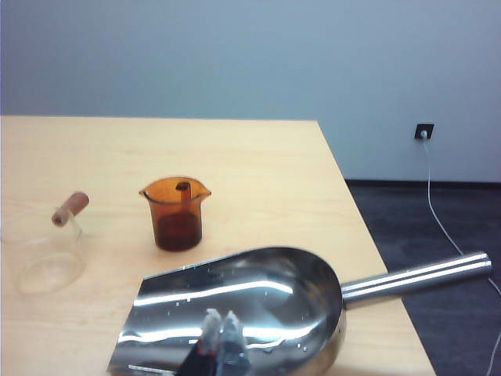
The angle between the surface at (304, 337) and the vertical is 63 deg.
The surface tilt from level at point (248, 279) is 22 deg.
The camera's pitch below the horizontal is 29 deg.
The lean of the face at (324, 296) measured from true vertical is 25 deg.
